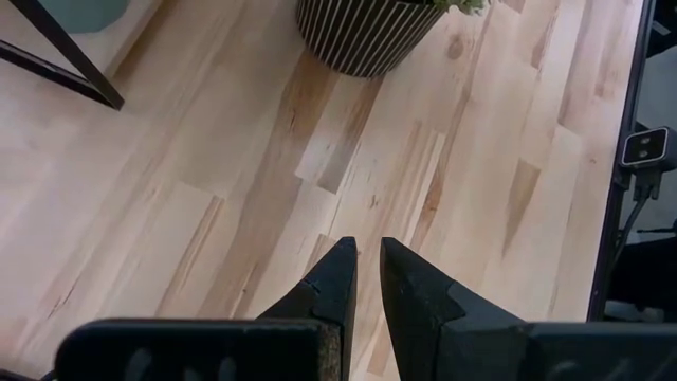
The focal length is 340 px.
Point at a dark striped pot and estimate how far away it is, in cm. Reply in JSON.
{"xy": [361, 33], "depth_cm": 28.7}
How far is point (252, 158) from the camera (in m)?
0.317
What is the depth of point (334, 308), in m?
0.063
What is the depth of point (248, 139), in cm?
31.9
